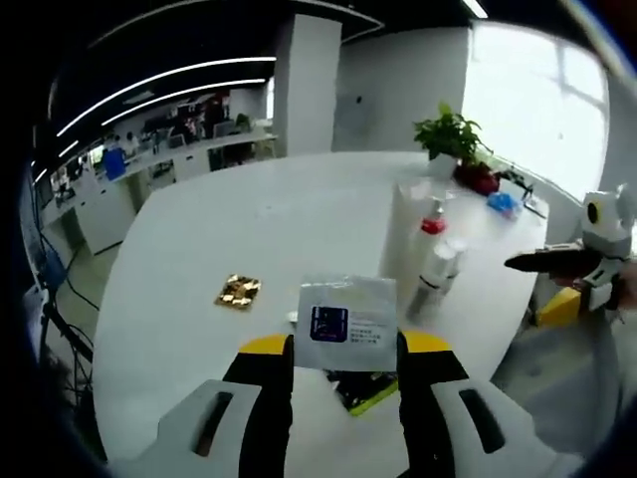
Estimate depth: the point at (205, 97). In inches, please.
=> 129.1 inches
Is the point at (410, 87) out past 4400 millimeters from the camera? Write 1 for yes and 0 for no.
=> 0
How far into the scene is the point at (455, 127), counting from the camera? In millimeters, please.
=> 774 millimeters
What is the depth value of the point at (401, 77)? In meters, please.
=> 2.035 meters
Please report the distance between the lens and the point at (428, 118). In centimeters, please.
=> 205.7 centimeters
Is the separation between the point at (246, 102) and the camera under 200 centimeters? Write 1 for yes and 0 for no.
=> 0
